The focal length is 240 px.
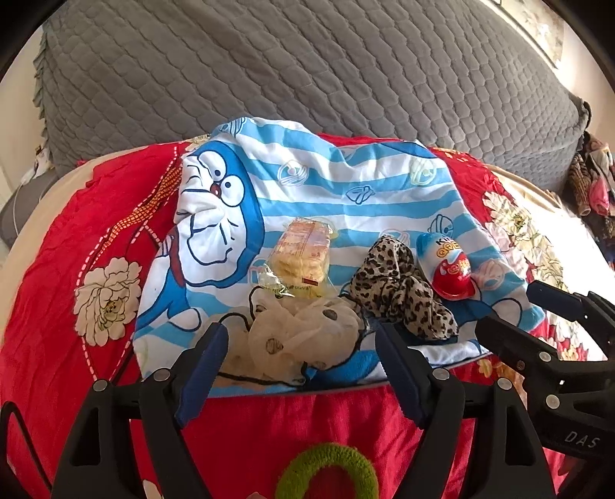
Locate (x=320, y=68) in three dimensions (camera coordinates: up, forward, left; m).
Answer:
(0.362, 0.333, -0.031)

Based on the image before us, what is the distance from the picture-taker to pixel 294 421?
0.442ft

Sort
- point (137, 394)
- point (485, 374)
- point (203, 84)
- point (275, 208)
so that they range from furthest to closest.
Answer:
point (203, 84)
point (275, 208)
point (485, 374)
point (137, 394)

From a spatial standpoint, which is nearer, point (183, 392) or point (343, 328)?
point (183, 392)

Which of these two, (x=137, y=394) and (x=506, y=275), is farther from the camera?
(x=506, y=275)

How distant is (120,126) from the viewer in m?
0.319

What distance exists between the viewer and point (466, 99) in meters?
0.377

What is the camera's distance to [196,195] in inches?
6.94

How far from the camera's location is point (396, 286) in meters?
0.162

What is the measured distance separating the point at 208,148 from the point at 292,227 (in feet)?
0.384

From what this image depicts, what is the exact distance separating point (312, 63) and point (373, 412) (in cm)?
50.9

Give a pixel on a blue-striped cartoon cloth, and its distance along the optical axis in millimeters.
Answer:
(327, 192), 248 millimeters

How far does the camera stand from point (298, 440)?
126 mm

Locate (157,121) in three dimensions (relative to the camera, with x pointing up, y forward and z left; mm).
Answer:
(279, 343, 289)

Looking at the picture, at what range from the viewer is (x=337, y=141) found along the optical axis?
1.135ft

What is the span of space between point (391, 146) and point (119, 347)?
316mm

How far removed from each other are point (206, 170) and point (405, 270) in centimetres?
20.0

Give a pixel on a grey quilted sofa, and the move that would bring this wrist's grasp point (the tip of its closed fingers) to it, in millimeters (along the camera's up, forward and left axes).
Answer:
[308,69], offset (392, 202, -8)

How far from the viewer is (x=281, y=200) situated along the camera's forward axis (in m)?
0.250
